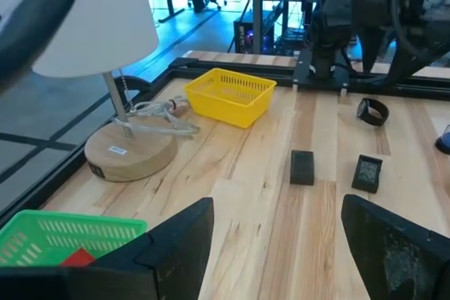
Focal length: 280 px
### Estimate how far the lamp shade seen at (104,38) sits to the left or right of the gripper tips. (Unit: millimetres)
Around 178 millimetres left.

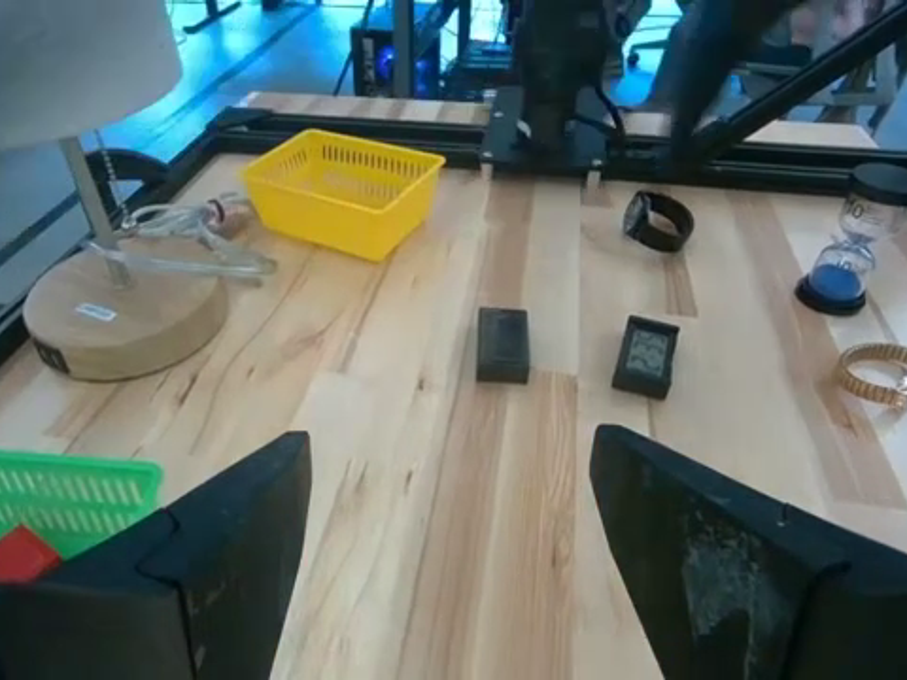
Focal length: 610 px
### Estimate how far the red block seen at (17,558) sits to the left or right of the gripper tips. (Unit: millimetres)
Around 203 millimetres left.

